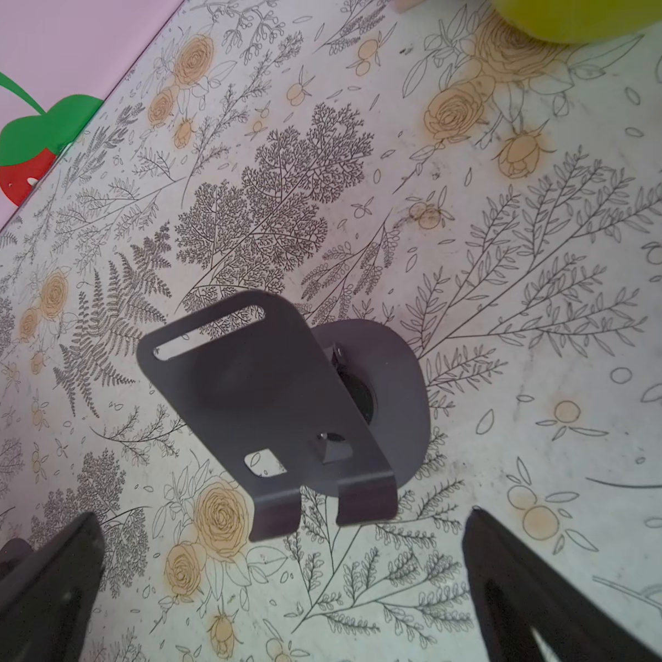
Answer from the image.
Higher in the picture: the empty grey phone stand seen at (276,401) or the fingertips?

In the picture, the empty grey phone stand seen at (276,401) appears higher than the fingertips.

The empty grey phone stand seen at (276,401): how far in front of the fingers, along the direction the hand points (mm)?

Close to 34 millimetres.

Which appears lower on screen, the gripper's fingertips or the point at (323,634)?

The point at (323,634) is lower in the picture.

